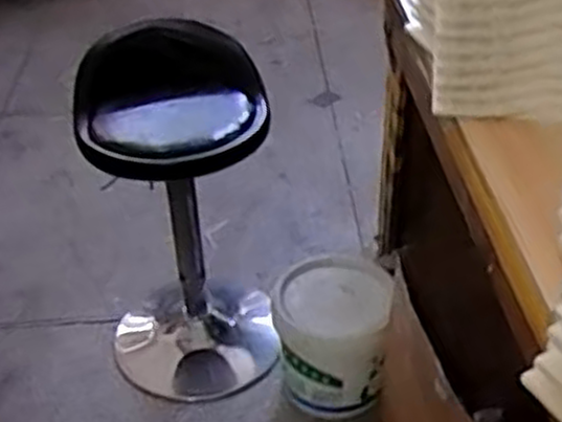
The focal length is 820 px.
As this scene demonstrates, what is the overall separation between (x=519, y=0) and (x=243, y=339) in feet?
3.320

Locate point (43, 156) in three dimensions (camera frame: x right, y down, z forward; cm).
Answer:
(-61.7, -14.1, 214.4)

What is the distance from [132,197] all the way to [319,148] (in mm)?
508

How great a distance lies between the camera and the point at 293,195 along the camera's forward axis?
2.059m

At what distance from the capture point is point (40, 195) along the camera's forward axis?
2.167 meters

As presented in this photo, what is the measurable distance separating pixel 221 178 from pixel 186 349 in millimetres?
551

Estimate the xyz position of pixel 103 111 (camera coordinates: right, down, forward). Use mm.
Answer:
(-302, -169, 1400)

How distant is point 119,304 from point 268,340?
0.344 meters

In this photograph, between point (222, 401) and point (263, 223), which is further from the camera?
point (263, 223)

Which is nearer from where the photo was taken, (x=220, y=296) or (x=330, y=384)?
(x=330, y=384)

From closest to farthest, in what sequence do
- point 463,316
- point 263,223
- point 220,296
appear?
1. point 463,316
2. point 220,296
3. point 263,223

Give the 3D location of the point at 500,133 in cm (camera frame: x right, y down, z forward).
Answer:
(25.1, -8.9, 93.8)

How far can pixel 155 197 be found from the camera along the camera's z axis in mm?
2109

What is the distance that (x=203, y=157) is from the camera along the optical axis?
1.325 meters

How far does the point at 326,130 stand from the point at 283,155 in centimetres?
15.5

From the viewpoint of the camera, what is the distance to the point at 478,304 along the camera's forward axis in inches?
47.56

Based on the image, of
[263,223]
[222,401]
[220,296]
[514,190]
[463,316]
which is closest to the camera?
[514,190]

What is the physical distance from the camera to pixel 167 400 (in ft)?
5.399

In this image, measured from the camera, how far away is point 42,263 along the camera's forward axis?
1891 mm

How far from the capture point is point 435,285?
4.023ft

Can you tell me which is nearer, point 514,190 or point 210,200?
point 514,190

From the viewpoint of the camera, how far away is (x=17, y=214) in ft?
7.097

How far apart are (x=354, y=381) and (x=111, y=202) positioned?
3.122ft
